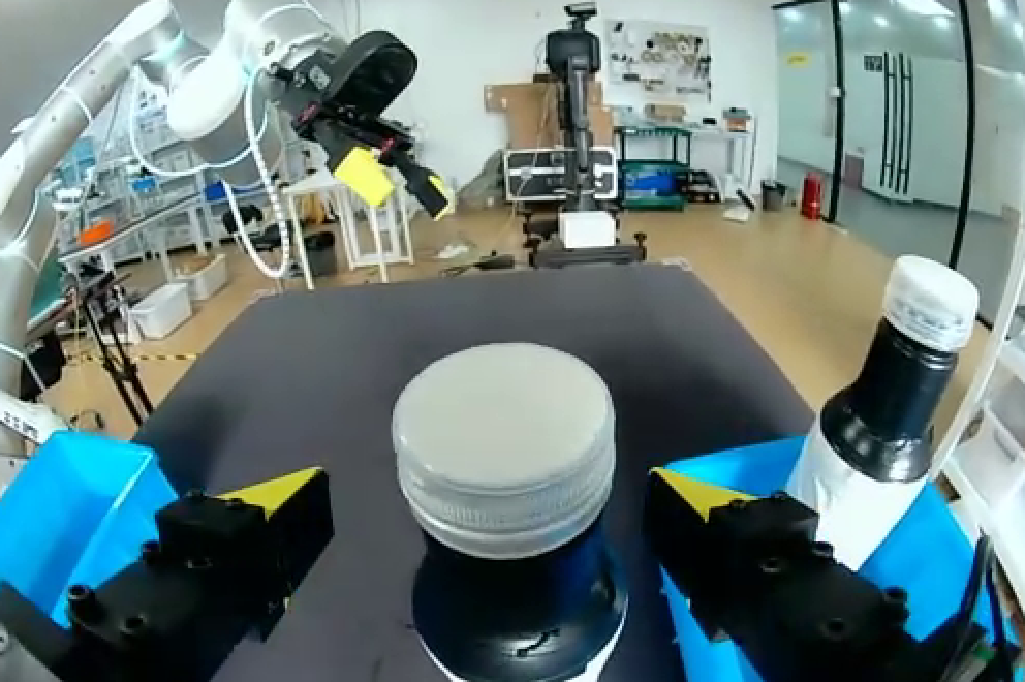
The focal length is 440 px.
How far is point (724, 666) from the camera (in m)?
0.117
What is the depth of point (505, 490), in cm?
6.1
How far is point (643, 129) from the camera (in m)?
3.565
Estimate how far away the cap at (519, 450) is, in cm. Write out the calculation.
Actual size ≈ 3.6 cm
Endpoints: (398, 456), (613, 447)
Size in the image = √((613 - 398)² + (456 - 447)²) = 215 px
Distance = focal length × actual size / size in the image = 440 × 3.6 / 215 = 7.4 cm
